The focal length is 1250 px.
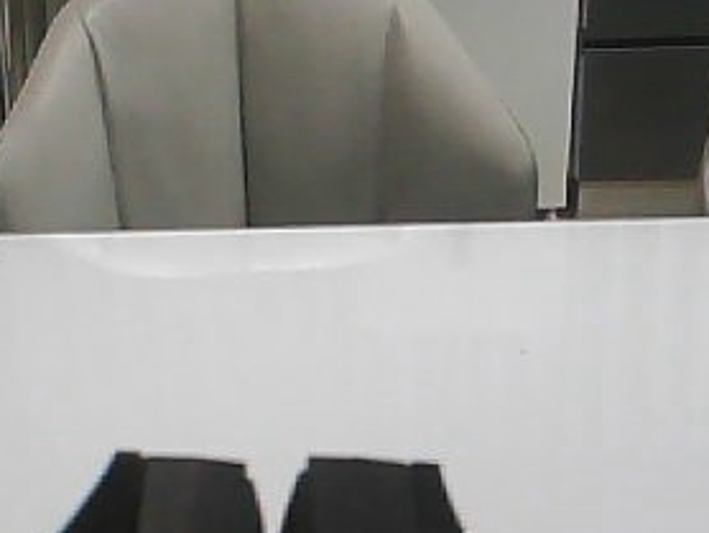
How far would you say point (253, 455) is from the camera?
22.92 inches

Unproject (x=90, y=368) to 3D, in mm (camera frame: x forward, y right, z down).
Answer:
(685, -146, 57)

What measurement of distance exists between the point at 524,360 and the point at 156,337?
211 millimetres

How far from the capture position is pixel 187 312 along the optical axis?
76.7 cm

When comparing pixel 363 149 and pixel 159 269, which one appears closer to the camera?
pixel 159 269

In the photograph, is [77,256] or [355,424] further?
[77,256]

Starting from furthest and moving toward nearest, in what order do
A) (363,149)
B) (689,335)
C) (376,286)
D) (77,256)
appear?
(363,149), (77,256), (376,286), (689,335)

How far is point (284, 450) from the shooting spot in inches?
23.00

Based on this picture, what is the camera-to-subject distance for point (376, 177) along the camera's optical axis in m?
1.15

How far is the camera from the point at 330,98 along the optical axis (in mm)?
1148

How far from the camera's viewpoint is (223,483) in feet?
0.36

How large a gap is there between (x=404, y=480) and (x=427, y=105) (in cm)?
102.2

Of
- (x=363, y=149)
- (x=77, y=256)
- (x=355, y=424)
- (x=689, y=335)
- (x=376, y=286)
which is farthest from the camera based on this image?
(x=363, y=149)

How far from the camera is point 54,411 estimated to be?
63.1 cm

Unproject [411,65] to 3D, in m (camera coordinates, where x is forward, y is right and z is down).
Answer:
(1.133, 0.051, -0.182)

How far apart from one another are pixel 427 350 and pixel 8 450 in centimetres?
23.8

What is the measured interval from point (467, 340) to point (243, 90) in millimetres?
524

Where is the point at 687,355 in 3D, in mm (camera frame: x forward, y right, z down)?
(688, 179, 48)

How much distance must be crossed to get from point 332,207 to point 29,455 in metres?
0.61

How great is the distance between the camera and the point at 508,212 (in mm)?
1082

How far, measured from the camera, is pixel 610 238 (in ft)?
2.95

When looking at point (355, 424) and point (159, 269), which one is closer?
point (355, 424)

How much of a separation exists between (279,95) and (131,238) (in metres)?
0.29
